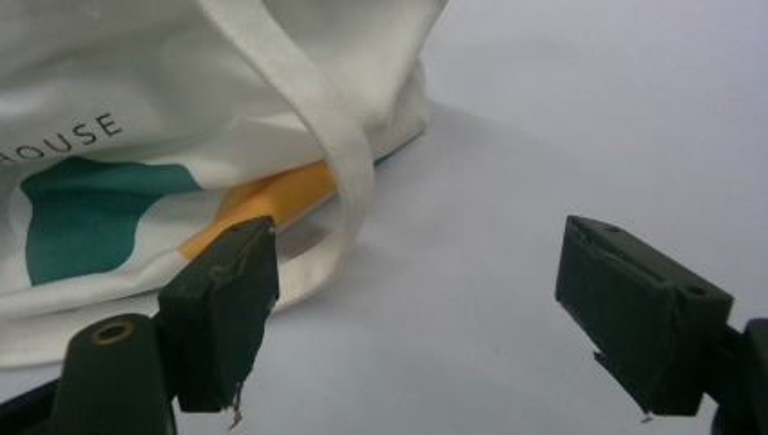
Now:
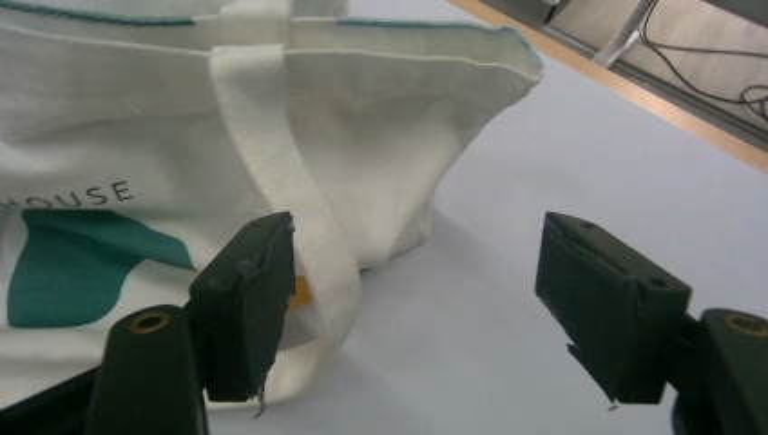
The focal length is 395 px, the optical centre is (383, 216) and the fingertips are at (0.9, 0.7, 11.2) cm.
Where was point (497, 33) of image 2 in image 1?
out of view
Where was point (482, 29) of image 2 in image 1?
out of view
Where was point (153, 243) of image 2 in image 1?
[153, 175]
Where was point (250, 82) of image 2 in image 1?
out of view
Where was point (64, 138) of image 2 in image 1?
[34, 77]
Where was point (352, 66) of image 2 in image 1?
out of view
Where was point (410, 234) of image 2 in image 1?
[408, 119]
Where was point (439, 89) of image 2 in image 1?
out of view
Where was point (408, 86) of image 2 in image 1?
out of view
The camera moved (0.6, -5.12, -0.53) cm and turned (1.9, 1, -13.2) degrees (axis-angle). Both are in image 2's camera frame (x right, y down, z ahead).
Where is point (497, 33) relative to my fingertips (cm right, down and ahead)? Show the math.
Same point in image 1: out of view, so can't triangulate
Depth by eye ≈ 15.6 cm
Right of the camera = (x − centre x) × depth / focal length = (497 − 383) × 15.6 / 395 = 4.5 cm
Down from the camera = (y − centre y) × depth / focal length = (33 − 216) × 15.6 / 395 = -7.2 cm
Offset = (right, down, depth) − fingertips = (4.5, -7.2, 15.6) − (0.9, 0.7, 11.2) = (3.6, -7.9, 4.4) cm
Would closing now pinch that exact spot? no
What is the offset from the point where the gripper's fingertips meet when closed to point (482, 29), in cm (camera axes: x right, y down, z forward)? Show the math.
Same point in image 1: out of view, so can't triangulate
Depth by eye ≈ 15.4 cm
Right of the camera = (x − centre x) × depth / focal length = (482 − 383) × 15.4 / 395 = 3.9 cm
Down from the camera = (y − centre y) × depth / focal length = (29 − 216) × 15.4 / 395 = -7.3 cm
Offset = (right, down, depth) − fingertips = (3.9, -7.3, 15.4) − (0.9, 0.7, 11.2) = (3.0, -8.0, 4.2) cm
Would closing now pinch that exact spot? no
